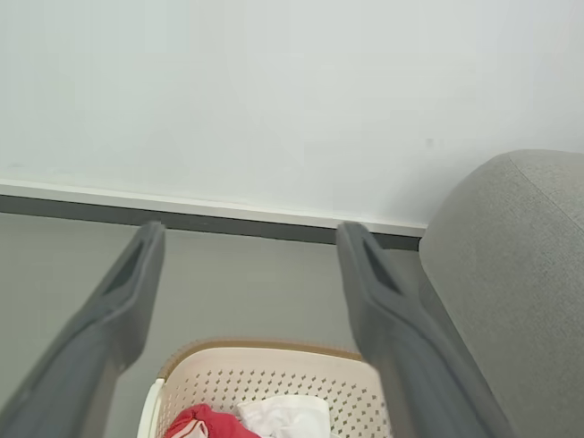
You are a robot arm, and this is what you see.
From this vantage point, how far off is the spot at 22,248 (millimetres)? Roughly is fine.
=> 669
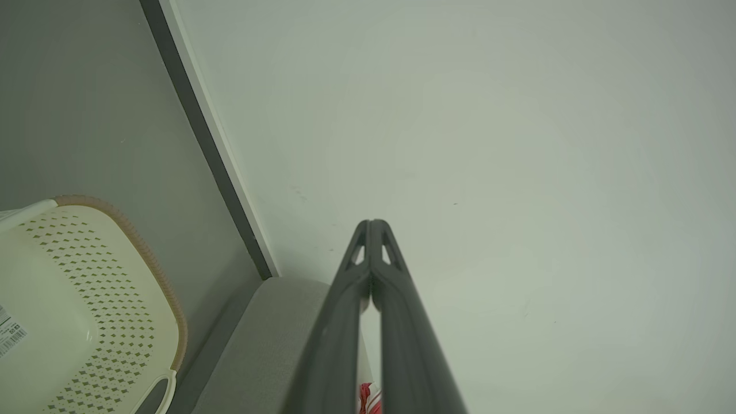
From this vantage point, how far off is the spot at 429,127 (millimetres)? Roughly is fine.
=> 583
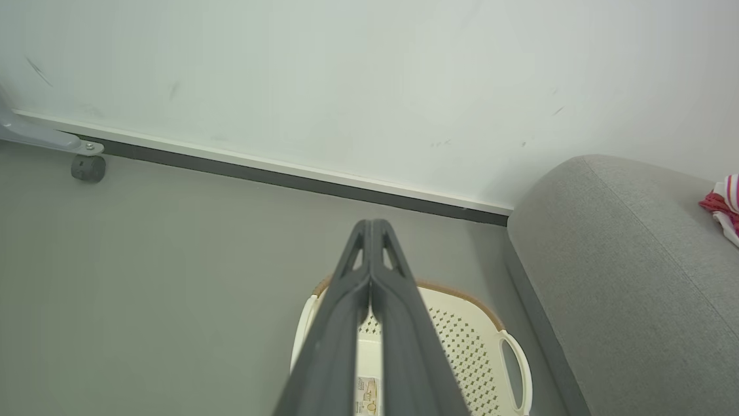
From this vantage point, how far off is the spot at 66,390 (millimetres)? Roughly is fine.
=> 393
